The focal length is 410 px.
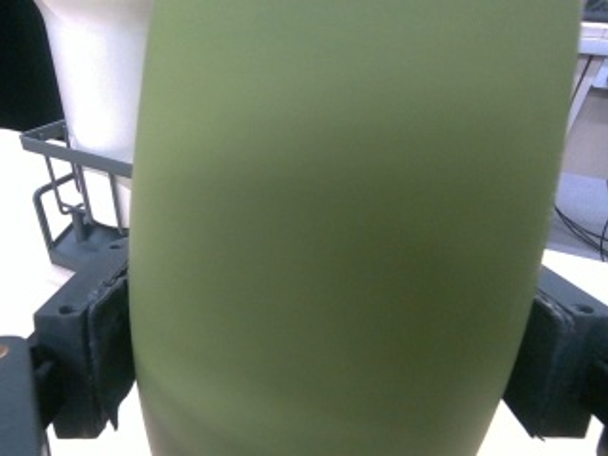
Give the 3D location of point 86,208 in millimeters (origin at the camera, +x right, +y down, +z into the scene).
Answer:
(-151, -14, 274)

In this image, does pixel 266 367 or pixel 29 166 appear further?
pixel 29 166

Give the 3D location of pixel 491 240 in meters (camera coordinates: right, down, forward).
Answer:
(0.024, 0.002, 0.056)

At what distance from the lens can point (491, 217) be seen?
5.4 centimetres

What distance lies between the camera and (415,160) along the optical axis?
0.050 meters

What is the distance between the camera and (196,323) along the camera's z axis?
6.1 cm

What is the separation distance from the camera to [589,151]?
1350 mm

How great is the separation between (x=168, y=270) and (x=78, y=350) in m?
0.023

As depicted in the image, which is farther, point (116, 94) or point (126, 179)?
point (126, 179)

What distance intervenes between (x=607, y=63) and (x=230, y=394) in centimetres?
153.1

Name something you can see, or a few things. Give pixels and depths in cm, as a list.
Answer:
- green bottle (348, 228): 5.3 cm

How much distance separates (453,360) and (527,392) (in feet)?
0.096

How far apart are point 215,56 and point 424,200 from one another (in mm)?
31

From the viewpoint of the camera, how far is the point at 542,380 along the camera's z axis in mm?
76

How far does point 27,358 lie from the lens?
0.195ft

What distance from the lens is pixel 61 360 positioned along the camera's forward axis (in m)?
0.066

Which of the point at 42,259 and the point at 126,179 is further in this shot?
the point at 42,259

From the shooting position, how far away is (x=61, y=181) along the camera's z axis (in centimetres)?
29.3
